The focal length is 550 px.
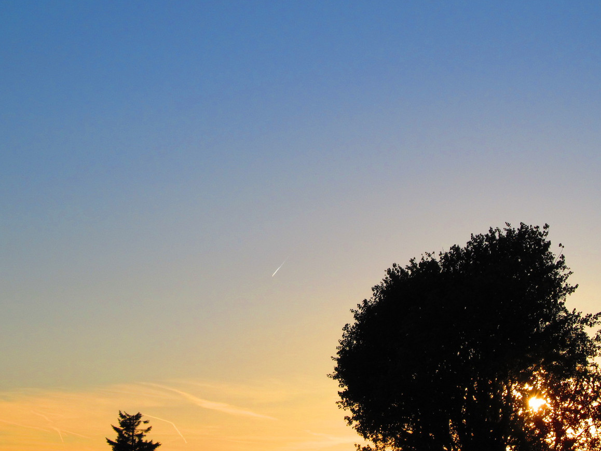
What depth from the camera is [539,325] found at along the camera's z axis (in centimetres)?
3381

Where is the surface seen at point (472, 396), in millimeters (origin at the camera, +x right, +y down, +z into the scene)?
(10453, 10418, 33733)

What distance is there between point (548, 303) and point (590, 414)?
684 centimetres

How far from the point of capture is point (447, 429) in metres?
34.1

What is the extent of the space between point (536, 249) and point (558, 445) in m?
11.8

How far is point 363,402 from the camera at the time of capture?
120 ft

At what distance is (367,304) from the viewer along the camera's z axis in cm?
3985

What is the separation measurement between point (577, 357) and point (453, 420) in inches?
325

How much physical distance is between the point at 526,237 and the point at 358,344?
13152mm

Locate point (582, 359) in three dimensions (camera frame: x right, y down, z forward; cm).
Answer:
(1697, 807, 3366)

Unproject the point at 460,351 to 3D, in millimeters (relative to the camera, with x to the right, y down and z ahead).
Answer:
(9819, 7715, 34051)

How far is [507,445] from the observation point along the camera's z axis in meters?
32.5

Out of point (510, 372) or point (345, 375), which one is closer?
point (510, 372)

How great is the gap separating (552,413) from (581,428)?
84.2 inches

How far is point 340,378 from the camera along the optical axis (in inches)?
1527

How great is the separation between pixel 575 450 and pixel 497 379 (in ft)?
21.8

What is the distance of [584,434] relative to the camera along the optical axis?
33.6 meters

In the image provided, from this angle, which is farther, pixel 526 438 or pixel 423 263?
pixel 423 263

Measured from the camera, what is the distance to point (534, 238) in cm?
3623

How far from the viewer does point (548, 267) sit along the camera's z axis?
35.2 metres
